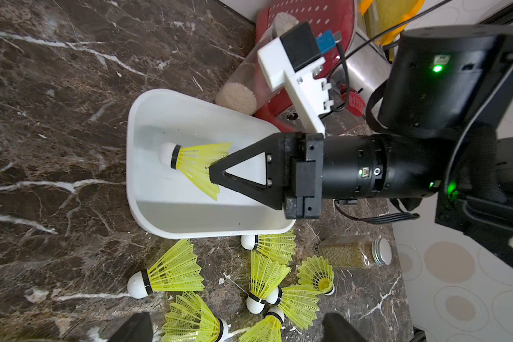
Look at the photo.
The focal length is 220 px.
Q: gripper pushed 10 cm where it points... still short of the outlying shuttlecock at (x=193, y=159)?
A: Yes
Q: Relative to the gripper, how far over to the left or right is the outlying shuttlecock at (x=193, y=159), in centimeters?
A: Left 4.6 cm
